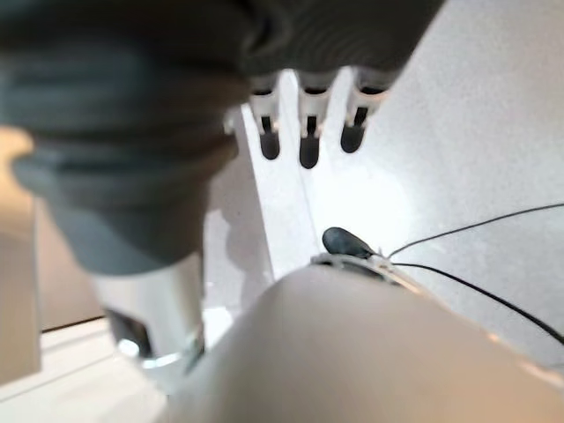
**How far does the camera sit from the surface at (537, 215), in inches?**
Measured from the camera, the surface at (537, 215) is 20.3 inches away.

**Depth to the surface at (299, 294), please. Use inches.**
The z-distance from the camera to the surface at (299, 294) is 4.8 inches.

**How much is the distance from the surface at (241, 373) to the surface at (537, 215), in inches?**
Measured point to point, the surface at (241, 373) and the surface at (537, 215) are 26.2 inches apart.

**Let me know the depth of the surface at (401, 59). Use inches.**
Seen from the camera, the surface at (401, 59) lies at a depth of 3.3 inches.

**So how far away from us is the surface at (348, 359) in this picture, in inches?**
Relative to the camera, the surface at (348, 359) sits at a depth of 3.2 inches.

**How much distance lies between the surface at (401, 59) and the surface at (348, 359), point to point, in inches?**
Between the surface at (401, 59) and the surface at (348, 359), the distance is 3.6 inches.

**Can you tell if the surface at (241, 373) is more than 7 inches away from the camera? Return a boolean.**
False

